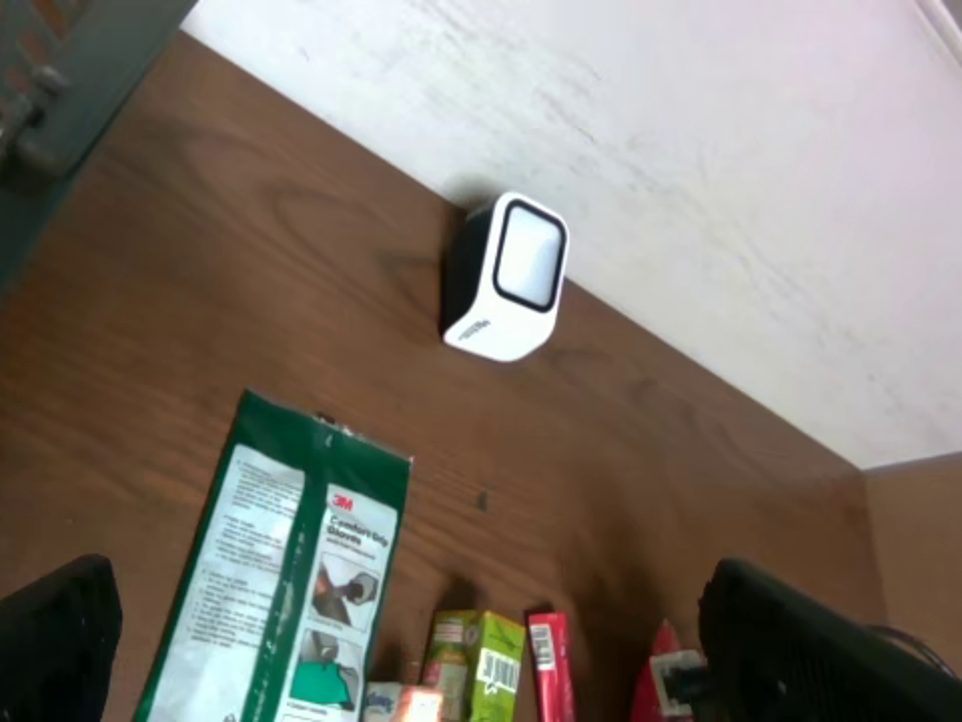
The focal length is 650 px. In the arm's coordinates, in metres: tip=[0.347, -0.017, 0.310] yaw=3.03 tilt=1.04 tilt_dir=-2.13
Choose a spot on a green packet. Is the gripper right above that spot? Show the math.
Green packet: pixel (277, 602)
Spot straight below the gripper: (32, 635)
Error right in the image ~ 0.127 m
Error up in the image ~ 0.021 m
Image right, in the arm's axes = (cos(yaw), sin(yaw)) = (cos(3.03), sin(3.03)) = (-0.994, 0.111)
Image up, in the arm's axes = (-sin(yaw), cos(yaw)) = (-0.111, -0.994)
Move = error right * image right + error up * image up = 0.127 * (-0.994, 0.111) + 0.021 * (-0.111, -0.994) = (-0.129, -0.007) m
Goal = tip + move = (0.347, -0.017) + (-0.129, -0.007) = (0.218, -0.024) m
Length of the move = sqrt((-0.129)**2 + (-0.007)**2) = 0.129 m
Lined up (within 0.02 m)? 0.129 >= 0.02, so no
